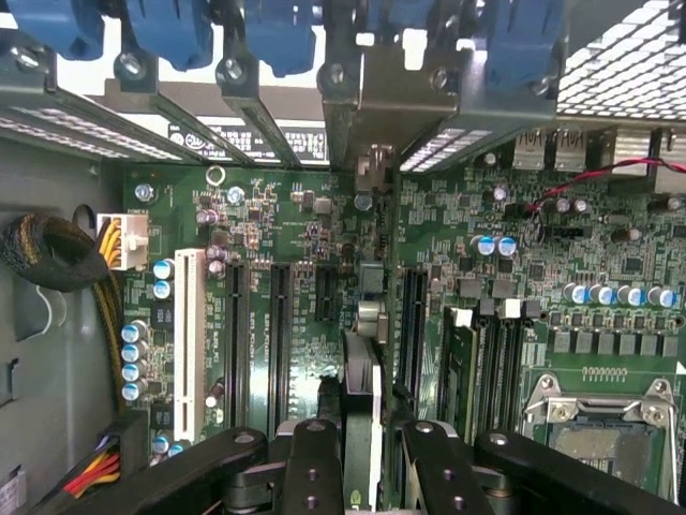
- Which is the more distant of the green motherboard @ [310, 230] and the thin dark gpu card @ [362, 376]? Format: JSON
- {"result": "green motherboard"}
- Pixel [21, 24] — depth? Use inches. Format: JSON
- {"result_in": 2.8}
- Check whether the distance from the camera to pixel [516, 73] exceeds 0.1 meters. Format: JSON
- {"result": false}
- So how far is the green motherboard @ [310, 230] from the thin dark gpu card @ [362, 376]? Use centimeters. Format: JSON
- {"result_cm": 7.9}
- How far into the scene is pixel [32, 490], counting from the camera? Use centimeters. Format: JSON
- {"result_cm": 15.3}
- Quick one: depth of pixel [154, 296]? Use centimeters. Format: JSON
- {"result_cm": 19.5}
